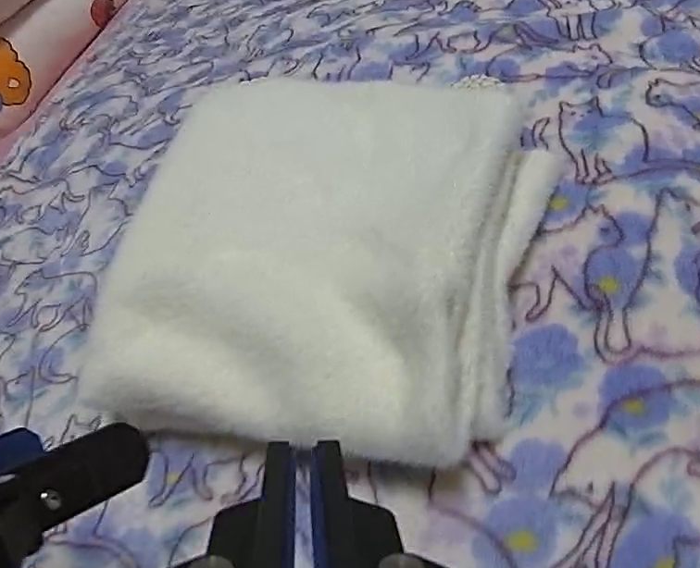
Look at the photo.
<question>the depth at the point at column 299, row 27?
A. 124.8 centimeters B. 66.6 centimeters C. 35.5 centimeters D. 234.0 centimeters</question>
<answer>B. 66.6 centimeters</answer>
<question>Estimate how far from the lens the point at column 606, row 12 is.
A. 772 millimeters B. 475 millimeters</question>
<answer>B. 475 millimeters</answer>
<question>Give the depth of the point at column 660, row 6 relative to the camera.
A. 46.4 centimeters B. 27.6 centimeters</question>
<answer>A. 46.4 centimeters</answer>
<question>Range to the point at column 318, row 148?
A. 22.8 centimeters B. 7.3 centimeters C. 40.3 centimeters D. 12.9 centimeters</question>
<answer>C. 40.3 centimeters</answer>
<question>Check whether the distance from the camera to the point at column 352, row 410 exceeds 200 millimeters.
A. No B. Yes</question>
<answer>B. Yes</answer>
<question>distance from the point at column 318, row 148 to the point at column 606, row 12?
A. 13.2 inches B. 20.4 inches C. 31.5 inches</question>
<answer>A. 13.2 inches</answer>
